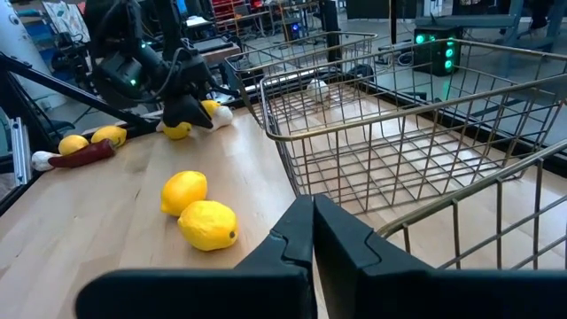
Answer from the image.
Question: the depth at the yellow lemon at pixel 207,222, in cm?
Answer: It's roughly 28.6 centimetres from the lens.

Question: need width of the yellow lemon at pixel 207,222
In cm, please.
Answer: Looks like 5.7 centimetres.

